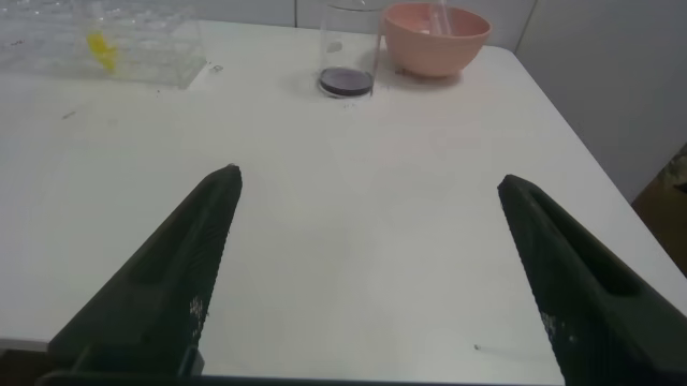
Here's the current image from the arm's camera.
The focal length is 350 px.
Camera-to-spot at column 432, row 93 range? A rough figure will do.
It's roughly 47 centimetres from the lens.
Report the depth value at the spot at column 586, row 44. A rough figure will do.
Looks like 61 centimetres.
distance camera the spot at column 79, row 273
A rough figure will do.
Looks like 24 centimetres.
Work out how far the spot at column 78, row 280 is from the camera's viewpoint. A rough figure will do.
I'd estimate 24 centimetres.
